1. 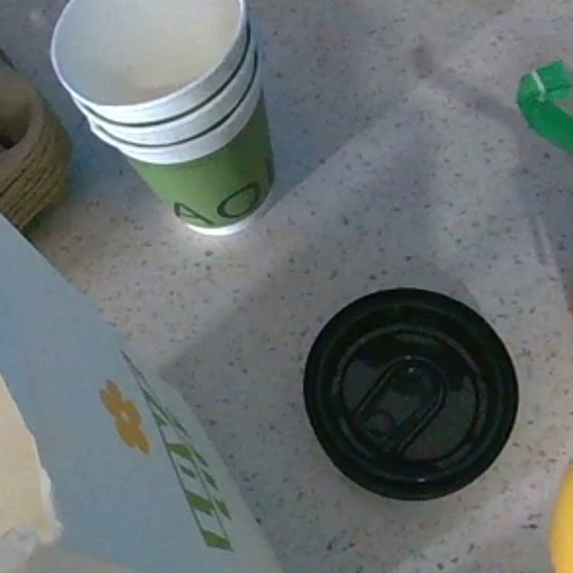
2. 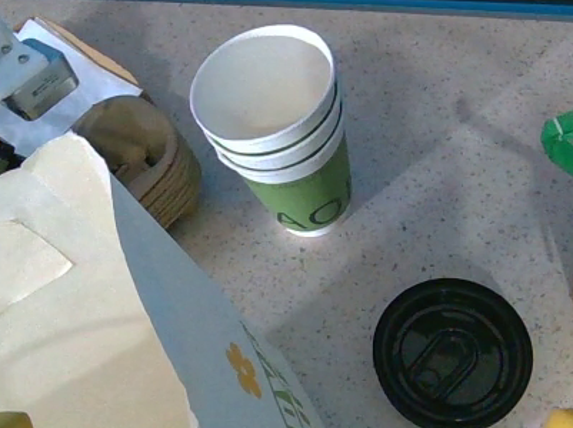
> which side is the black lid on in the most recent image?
right
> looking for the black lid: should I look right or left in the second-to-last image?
right
